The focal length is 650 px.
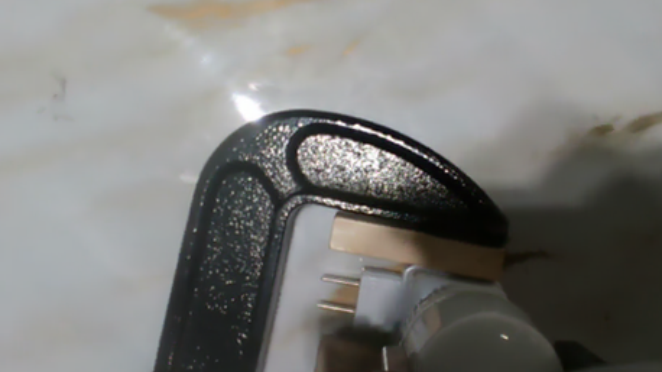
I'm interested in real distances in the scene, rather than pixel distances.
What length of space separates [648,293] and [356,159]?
15.5 centimetres

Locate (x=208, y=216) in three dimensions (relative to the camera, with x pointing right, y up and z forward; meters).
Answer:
(-0.054, -0.014, 0.293)

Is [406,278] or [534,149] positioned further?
[534,149]

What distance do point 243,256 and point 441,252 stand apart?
0.088 meters

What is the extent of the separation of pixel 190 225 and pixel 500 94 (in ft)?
0.506

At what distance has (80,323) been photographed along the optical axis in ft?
0.998

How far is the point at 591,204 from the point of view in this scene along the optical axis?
304mm

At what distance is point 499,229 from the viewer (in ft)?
0.946

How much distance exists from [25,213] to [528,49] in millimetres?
241

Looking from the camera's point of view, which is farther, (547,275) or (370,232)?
(547,275)

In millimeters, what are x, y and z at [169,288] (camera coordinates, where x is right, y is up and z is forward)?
(-74, -47, 304)

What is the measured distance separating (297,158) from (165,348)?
10.3 cm

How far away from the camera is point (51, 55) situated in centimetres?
30.2

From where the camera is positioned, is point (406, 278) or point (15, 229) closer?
point (406, 278)

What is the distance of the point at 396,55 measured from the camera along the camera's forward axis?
302 millimetres

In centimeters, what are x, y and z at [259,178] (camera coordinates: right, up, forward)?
(-3.2, 0.3, 29.2)

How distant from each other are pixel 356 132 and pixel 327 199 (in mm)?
32

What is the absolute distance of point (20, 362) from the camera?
0.304m

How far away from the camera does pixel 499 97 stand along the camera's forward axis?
0.303m

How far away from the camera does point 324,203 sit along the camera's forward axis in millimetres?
290

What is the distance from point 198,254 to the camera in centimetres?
29.4
